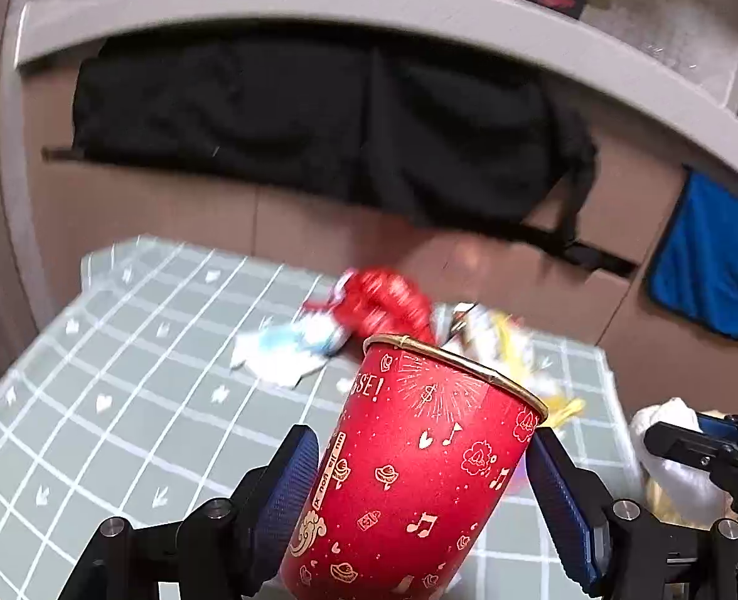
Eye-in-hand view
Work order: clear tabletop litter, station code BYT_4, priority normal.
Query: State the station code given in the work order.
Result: BYT_4
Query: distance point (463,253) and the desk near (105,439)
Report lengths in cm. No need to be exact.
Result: 38
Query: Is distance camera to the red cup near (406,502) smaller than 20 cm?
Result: yes
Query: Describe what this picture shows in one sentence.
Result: A gripper holds a red paper cup with gold designs above a table covered in a checked cloth, with crumpled wrappers lying behind it.
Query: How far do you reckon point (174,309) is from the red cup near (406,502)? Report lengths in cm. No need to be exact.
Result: 35
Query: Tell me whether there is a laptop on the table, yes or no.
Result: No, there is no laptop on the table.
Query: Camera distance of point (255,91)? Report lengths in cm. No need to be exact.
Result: 34
